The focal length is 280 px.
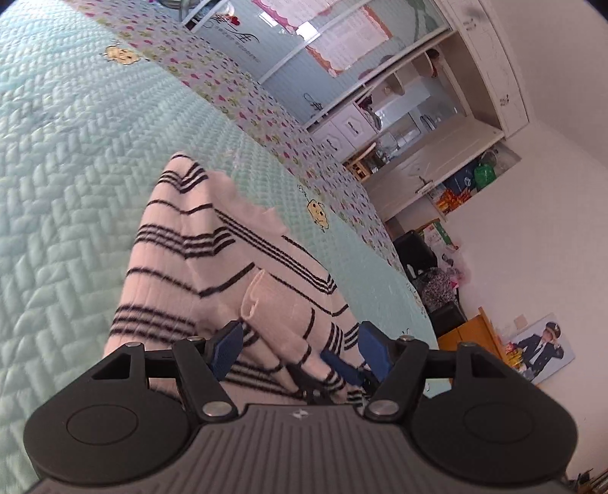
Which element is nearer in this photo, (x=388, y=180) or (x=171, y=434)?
(x=171, y=434)

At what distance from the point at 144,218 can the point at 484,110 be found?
128.99 inches

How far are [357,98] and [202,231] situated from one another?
7.422 feet

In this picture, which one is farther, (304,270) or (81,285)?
(304,270)

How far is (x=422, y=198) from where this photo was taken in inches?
104.88

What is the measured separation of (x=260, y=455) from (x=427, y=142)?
351.9 centimetres

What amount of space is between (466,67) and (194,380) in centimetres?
308.4

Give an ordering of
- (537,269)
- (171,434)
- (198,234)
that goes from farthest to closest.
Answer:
(537,269) → (198,234) → (171,434)

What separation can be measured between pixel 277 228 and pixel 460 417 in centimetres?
40.7

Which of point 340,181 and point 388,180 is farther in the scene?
point 388,180

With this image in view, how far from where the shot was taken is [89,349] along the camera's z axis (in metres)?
0.146

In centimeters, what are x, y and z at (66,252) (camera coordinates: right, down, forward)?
(-18.2, -0.4, 16.6)

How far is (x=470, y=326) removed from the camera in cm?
132.8

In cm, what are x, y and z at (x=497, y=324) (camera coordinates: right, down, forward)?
(141.9, 48.5, 162.8)

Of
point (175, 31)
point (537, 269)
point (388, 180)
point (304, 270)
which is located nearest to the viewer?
point (304, 270)

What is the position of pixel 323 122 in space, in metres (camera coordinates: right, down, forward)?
(0.197, -1.110, 2.158)

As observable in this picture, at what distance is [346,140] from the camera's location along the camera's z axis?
2270 mm

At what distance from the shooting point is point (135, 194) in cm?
26.0

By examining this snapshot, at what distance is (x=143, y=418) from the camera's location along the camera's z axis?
52 millimetres

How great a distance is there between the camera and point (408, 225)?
2.712m

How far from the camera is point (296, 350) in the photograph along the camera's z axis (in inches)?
10.94

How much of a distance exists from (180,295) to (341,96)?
228.8 cm

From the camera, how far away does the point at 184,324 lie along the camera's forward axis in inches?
7.51
